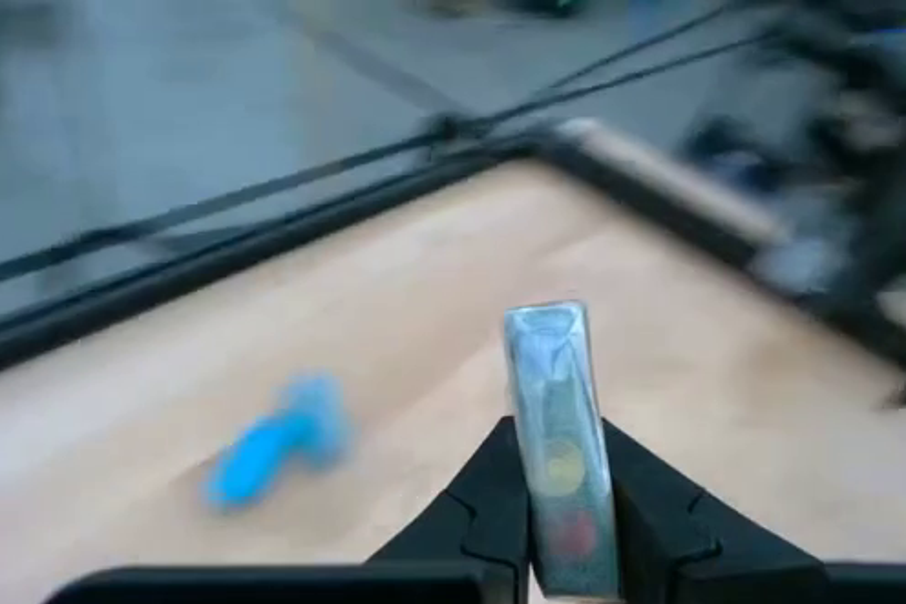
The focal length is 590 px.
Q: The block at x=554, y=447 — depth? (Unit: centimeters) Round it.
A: The depth is 8 centimeters.
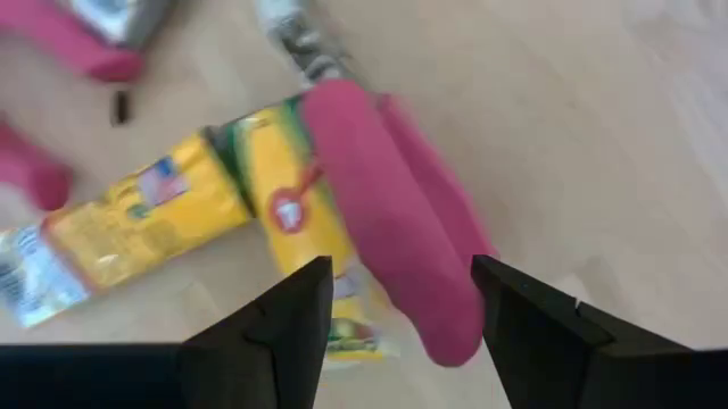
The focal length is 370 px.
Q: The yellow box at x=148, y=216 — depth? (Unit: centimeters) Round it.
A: The depth is 12 centimeters.
